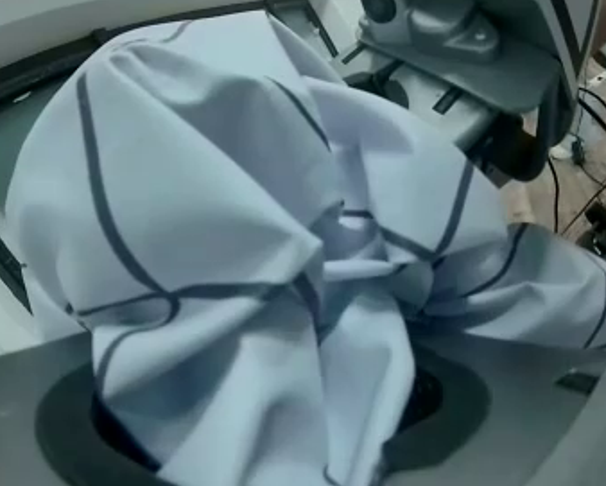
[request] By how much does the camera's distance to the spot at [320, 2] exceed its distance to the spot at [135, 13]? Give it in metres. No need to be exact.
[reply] Approx. 1.55 metres
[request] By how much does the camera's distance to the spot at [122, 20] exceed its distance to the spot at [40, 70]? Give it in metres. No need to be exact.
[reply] Approx. 0.20 metres
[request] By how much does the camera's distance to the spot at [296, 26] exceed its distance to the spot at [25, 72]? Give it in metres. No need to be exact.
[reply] Approx. 1.59 metres
